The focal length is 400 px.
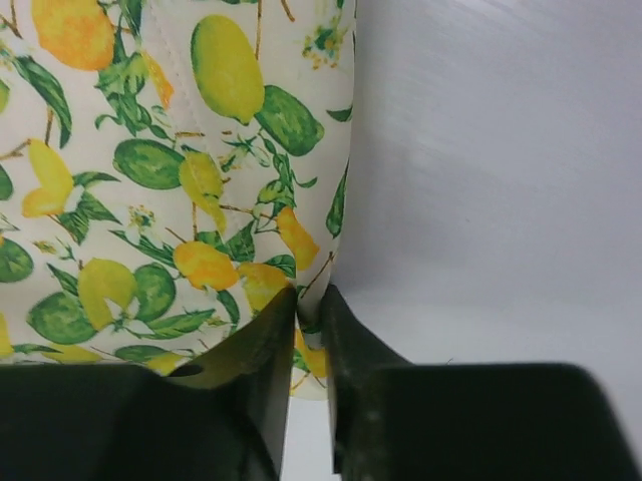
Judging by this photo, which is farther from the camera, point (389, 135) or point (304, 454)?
point (304, 454)

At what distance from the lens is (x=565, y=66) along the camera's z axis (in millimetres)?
95

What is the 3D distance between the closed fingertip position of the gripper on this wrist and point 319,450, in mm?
132

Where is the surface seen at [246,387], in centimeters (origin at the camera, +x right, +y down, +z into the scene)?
(-1.2, 2.2, 6.0)

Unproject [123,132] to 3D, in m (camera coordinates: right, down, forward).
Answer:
(-0.056, -0.031, 0.111)

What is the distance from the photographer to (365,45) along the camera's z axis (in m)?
0.095

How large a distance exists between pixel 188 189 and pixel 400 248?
0.229 feet

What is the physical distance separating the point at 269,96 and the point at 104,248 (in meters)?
0.079

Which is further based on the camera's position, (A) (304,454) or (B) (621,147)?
(A) (304,454)

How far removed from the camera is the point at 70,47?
0.100m

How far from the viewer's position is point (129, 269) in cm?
13.9

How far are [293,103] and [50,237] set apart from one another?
0.096 meters

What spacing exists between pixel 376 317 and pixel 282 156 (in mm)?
75

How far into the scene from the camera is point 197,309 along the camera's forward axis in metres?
0.146

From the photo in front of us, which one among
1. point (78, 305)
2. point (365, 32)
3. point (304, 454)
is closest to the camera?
point (365, 32)

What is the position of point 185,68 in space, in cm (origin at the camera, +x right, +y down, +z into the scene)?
(-3.5, -4.4, 10.0)

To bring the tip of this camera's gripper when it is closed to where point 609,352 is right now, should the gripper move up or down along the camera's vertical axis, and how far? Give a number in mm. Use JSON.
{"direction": "down", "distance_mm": 24}

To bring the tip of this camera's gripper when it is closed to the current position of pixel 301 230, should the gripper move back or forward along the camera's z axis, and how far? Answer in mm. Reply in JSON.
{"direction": "back", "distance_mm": 27}

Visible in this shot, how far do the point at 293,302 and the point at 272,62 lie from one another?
0.237 ft

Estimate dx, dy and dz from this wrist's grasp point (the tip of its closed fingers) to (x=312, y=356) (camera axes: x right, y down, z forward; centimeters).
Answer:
(0.1, 2.4, 0.2)

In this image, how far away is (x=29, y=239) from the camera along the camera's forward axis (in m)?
0.133

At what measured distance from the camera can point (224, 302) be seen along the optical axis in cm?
14.4

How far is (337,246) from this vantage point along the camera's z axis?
4.94 inches

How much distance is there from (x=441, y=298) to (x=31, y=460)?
0.432ft

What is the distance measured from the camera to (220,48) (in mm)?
96

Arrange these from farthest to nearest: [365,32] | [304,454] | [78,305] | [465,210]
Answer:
[304,454] > [78,305] > [465,210] > [365,32]

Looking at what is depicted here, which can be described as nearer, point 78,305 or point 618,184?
point 618,184
